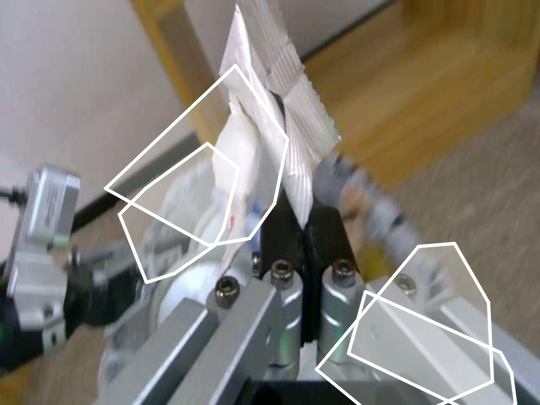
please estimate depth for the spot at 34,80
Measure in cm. about 73 centimetres
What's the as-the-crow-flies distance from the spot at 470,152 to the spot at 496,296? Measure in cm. about 24 centimetres
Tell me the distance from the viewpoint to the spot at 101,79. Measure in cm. about 77 centimetres
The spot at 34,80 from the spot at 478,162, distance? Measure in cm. about 108 centimetres
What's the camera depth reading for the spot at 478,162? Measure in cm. about 53 centimetres
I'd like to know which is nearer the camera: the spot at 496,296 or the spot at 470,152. the spot at 496,296
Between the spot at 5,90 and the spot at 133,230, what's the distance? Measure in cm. about 43 centimetres
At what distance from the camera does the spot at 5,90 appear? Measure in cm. about 72 centimetres
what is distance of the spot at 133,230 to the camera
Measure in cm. about 74 centimetres
